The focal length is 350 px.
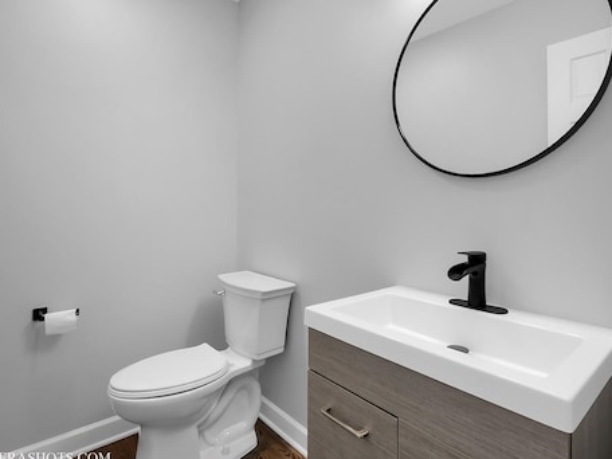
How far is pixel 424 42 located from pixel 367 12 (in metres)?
0.35

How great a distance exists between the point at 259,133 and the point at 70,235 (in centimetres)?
111

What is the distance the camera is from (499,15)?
1037 mm

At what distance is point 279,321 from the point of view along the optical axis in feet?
6.01

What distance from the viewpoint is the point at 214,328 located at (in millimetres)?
2229

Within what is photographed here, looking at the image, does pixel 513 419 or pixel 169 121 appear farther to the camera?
pixel 169 121

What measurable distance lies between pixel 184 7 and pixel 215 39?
23cm

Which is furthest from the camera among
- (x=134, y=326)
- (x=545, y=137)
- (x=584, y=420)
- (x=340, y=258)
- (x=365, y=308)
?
(x=134, y=326)

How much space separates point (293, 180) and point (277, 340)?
831 millimetres

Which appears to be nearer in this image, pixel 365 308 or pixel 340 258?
pixel 365 308

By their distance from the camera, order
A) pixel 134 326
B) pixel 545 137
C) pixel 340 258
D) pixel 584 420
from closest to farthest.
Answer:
pixel 584 420
pixel 545 137
pixel 340 258
pixel 134 326

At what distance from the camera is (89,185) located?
178 cm

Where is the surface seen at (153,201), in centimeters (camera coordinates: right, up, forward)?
(-85, 16, 198)

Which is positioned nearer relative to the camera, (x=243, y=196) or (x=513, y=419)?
(x=513, y=419)

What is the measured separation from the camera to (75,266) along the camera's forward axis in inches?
69.4

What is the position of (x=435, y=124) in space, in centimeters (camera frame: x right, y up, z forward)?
(45, 36, 120)

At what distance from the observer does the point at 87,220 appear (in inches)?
70.4

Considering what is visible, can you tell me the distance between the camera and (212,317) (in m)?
2.22

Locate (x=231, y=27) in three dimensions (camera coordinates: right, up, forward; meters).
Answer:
(-0.47, 1.29, 2.22)

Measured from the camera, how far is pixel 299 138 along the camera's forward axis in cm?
177

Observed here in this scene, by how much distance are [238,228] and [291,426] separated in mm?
1173

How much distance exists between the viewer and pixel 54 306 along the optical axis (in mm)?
1713

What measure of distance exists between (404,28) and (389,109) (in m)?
0.29
